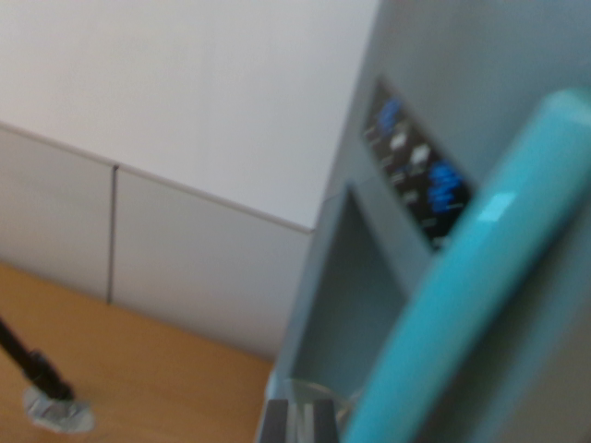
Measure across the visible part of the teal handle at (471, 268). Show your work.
Physical span ≈ 2.1 cm
Opposite edges: (446, 251), (509, 295)
Span in pixels = √((509 - 446)² + (295 - 251)²) = 77 px
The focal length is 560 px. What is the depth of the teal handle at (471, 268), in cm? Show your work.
Depth = focal length · physical span / span in pixels = 560 · 2.1 / 77 = 15.3 cm
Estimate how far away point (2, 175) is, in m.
0.612
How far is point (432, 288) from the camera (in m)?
0.167
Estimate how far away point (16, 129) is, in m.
0.578
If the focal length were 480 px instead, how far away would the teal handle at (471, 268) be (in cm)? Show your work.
Depth = focal length · physical span / span in pixels = 480 · 2.1 / 77 = 13.1 cm
